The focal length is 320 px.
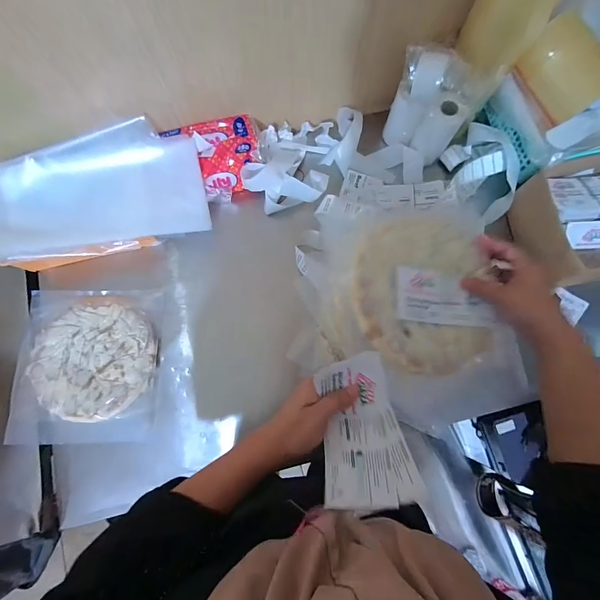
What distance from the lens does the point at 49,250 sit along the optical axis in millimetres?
559

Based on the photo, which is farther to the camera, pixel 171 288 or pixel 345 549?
pixel 171 288

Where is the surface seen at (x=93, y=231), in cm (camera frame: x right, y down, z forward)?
(-36.2, -12.0, 56.8)

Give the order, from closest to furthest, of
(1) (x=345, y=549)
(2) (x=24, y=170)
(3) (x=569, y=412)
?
(1) (x=345, y=549)
(3) (x=569, y=412)
(2) (x=24, y=170)

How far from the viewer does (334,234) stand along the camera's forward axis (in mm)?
546

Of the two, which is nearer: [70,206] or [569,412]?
[569,412]

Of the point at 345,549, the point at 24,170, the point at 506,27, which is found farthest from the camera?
the point at 24,170

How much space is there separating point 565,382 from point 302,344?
1.070ft

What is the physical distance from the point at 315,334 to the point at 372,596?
364mm

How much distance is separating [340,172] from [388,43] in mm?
201

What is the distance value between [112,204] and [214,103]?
0.810 feet

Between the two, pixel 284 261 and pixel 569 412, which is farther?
pixel 284 261

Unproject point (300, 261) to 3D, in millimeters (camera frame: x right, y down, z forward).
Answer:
(0, -67, 554)

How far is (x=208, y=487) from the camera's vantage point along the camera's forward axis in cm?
30.8

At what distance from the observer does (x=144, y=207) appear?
1.873 ft

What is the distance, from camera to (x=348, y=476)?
1.041ft

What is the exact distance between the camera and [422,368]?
14.48 inches

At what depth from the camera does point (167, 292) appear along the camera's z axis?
57.8cm

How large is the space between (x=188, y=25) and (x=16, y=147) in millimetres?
370

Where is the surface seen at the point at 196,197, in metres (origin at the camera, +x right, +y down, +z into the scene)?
(-0.182, -0.180, 0.571)

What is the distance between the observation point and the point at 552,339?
0.349 meters

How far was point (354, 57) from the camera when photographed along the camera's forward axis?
513mm

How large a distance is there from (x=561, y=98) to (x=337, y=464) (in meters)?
0.634
